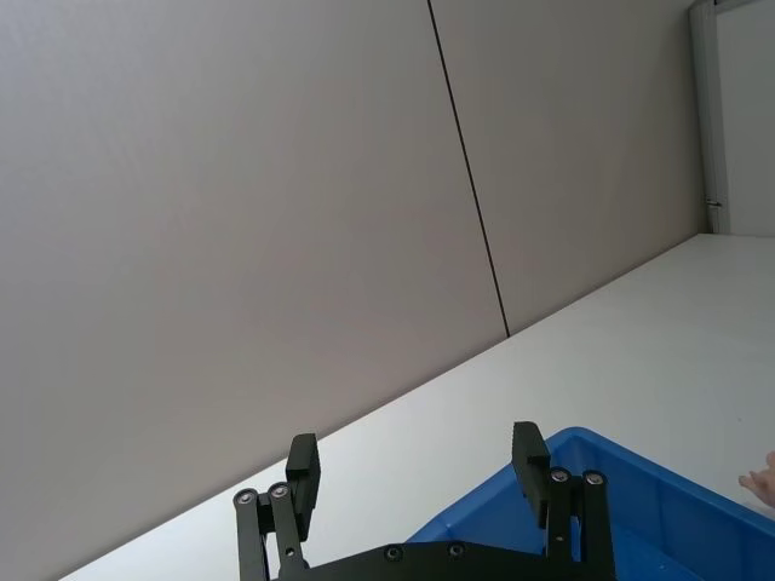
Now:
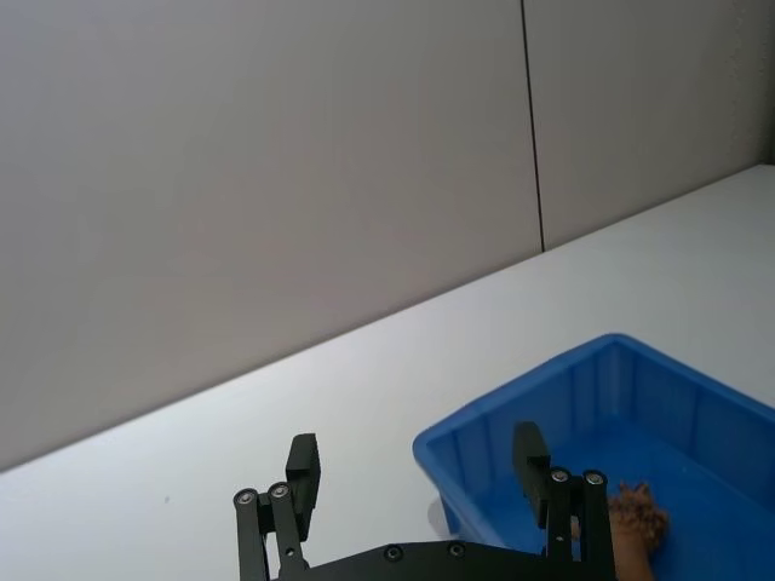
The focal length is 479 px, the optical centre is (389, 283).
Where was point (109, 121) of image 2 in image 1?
[67, 260]
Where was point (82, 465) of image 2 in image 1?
out of view
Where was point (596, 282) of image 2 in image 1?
[560, 366]
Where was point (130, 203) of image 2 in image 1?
[88, 336]
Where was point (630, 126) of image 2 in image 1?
[572, 212]
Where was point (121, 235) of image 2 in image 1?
[80, 368]
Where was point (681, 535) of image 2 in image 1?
out of view
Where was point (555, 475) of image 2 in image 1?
on the gripper
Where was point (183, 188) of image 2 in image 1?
[143, 315]
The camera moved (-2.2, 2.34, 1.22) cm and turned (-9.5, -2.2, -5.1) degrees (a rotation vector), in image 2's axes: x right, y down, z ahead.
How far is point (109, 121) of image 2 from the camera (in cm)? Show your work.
In image 1: (67, 260)
Lens distortion: small
Without the rotation = (67, 260) rotated by (9.5, 2.2, 5.1) degrees = (92, 153)
Disparity in y = 153 - 121 = 32 px
Pixels from centre = 153 - 283 = -130 px
Depth = (focal length * move down - pixels from centre * move ahead) / disparity = (479 * 2.34 - (-130) * 1.22) / 32 = (1120.86 - (-158.6)) / 32 = 1279.46 / 32 = 40.0 cm
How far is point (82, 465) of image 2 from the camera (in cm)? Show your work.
In image 1: out of view, so can't triangulate
Estimated depth ≈ 42.2 cm
